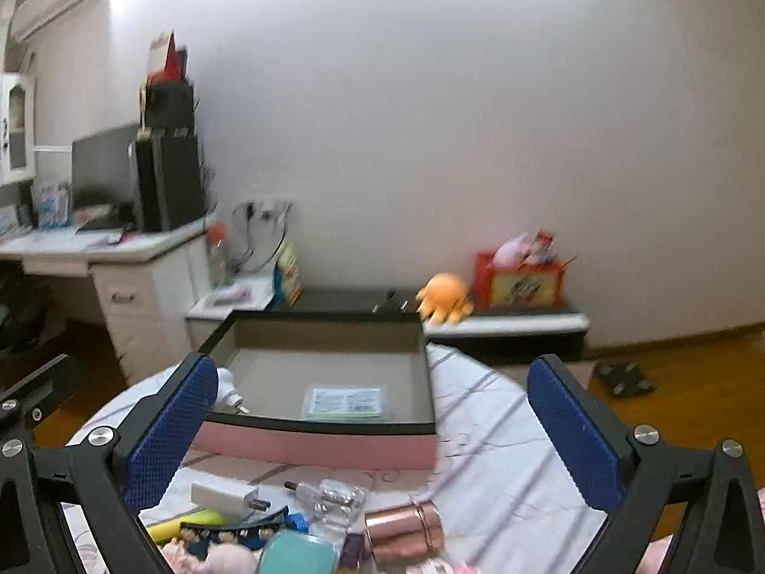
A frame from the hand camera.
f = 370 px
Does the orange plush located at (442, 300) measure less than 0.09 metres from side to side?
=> no
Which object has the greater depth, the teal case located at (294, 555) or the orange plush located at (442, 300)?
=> That's the orange plush.
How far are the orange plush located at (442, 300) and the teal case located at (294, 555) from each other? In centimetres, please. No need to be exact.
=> Somewhere around 108 centimetres.
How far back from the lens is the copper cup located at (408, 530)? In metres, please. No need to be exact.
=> Looks like 0.20 metres.
